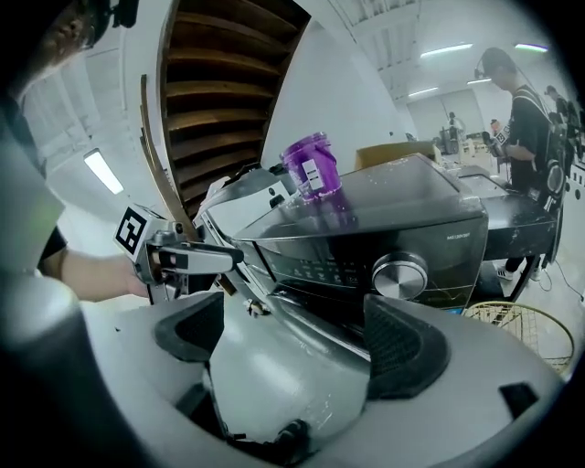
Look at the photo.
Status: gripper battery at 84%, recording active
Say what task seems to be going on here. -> operating a front-loading appliance with hand-held grippers
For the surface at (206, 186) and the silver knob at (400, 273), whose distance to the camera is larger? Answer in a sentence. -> When the surface at (206, 186) and the silver knob at (400, 273) are compared by camera distance, the farther is the surface at (206, 186).
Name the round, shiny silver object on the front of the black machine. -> a control knob
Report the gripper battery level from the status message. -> 84%
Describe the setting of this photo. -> It is a bright indoor space with white walls, ceiling lights and a wooden staircase.
